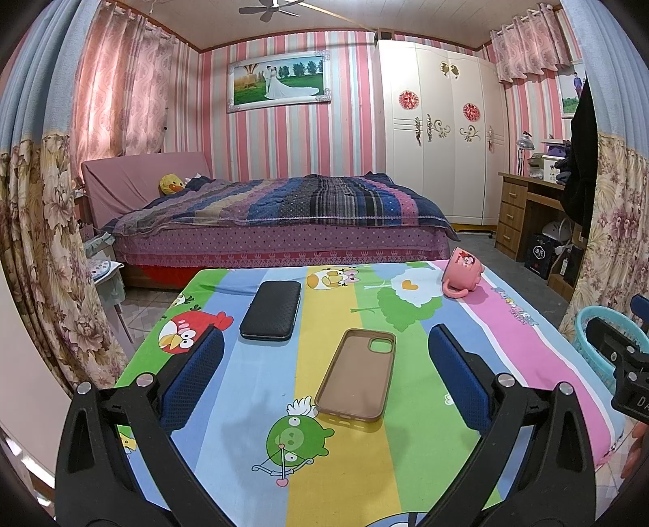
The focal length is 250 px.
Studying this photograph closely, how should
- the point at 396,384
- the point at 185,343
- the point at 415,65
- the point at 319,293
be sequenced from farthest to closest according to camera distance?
the point at 415,65, the point at 319,293, the point at 185,343, the point at 396,384

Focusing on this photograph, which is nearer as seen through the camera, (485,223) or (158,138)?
(158,138)

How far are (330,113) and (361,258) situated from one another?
7.613 ft

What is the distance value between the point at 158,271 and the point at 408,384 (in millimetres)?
1570

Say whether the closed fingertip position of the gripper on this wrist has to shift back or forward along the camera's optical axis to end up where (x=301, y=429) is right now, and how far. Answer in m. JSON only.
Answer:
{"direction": "forward", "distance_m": 0.084}

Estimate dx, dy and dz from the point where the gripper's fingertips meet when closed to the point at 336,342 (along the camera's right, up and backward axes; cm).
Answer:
(1.8, -8.6, -21.5)

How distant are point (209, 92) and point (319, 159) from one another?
1.83m

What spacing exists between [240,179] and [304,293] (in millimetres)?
3001

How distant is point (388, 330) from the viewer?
0.36 metres

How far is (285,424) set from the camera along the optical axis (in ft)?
0.72

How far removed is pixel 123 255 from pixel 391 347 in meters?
1.73

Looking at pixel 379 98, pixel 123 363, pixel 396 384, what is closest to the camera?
pixel 396 384

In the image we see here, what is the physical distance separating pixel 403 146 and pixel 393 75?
795 millimetres

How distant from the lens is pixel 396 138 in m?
2.26

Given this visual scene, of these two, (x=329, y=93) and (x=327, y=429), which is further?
(x=329, y=93)

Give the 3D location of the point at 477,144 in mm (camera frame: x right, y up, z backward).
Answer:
(1700, 1258, -2205)

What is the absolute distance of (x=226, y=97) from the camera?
2.62 m

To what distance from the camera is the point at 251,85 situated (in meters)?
2.56

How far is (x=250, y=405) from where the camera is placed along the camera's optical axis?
0.793ft

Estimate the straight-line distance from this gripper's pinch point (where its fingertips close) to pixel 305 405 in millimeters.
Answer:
174

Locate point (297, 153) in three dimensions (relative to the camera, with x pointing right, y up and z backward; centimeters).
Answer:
(-33.8, 130.1, -292.6)

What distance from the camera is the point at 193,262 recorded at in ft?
4.17

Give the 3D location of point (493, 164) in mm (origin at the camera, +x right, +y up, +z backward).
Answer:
(1940, 1077, -2261)

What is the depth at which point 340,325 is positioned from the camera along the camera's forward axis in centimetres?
38.0

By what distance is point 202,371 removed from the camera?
0.280 feet

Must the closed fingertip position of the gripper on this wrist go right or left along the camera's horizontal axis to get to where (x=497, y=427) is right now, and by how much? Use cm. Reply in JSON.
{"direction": "right", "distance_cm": 4.7}

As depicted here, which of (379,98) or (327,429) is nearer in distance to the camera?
(327,429)
